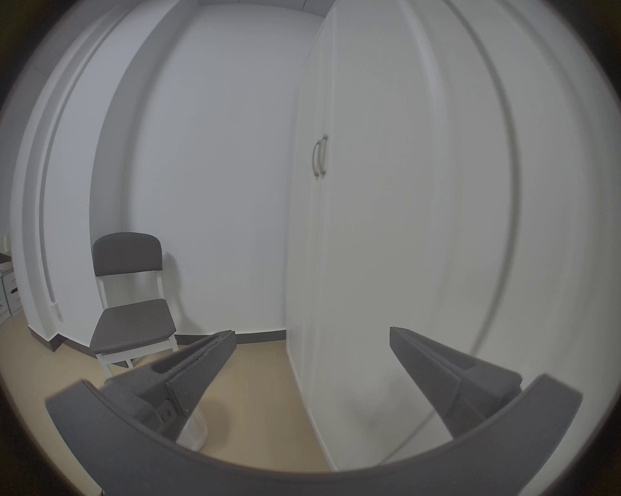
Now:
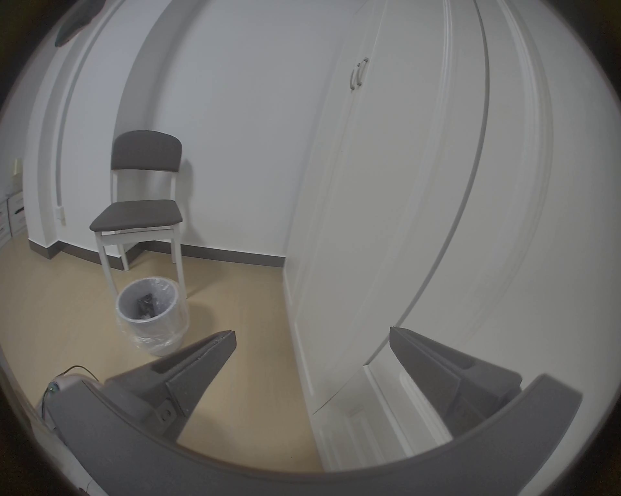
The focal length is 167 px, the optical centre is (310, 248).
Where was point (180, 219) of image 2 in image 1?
[174, 325]
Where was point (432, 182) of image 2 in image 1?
hidden
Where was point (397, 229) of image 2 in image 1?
[386, 387]
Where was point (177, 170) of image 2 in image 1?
[160, 268]
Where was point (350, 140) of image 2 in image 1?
[325, 247]
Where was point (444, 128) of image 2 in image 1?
[434, 306]
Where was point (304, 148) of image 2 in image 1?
[281, 221]
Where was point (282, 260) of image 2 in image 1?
[284, 333]
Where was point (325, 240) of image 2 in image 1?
[321, 348]
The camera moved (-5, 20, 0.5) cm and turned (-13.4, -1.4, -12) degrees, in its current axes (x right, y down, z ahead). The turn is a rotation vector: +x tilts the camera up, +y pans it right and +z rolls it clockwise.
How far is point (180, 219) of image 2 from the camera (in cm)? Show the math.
Same point in image 1: (174, 325)
Lens distortion: too large to triangulate
Depth by eye ~ 57.7 cm
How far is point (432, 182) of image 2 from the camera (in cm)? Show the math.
Same point in image 1: hidden, so can't triangulate
Depth by eye ~ 17.0 cm
